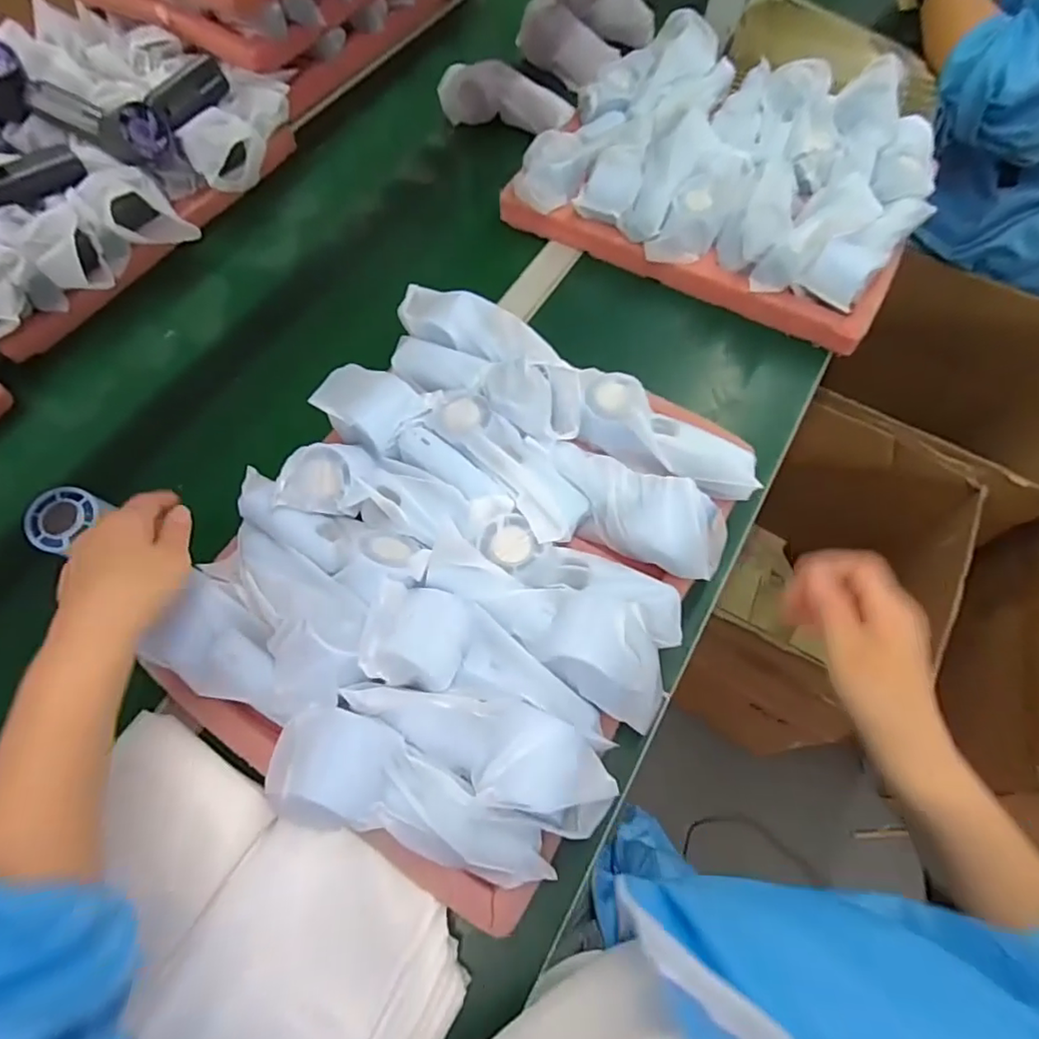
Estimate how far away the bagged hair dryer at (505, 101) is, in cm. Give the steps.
Edge pixels: (437, 92), (573, 107)
Physical span ≈ 18.2 cm
Span in pixels = √((573 - 437)² + (107 - 92)²) = 137 px
Focal length ≈ 580 px
Distance = focal length × physical span / span in pixels = 580 × 18.2 / 137 = 77.1 cm
